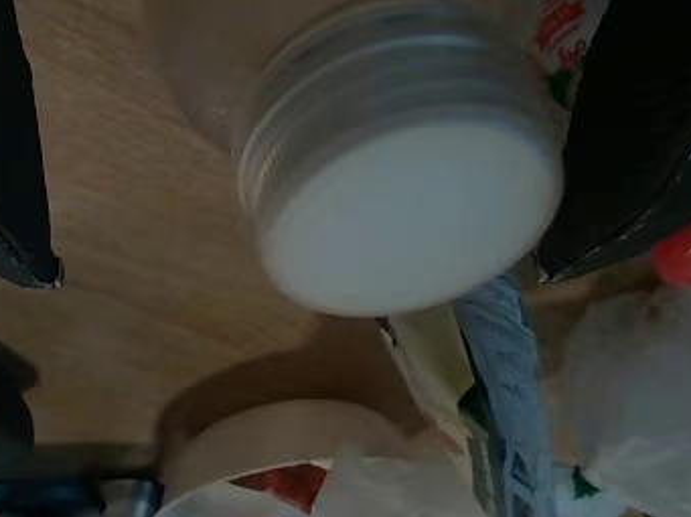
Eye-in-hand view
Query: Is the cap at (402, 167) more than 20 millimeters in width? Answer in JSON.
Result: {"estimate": true}
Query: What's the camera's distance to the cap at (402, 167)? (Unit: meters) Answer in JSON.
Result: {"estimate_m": 0.077}
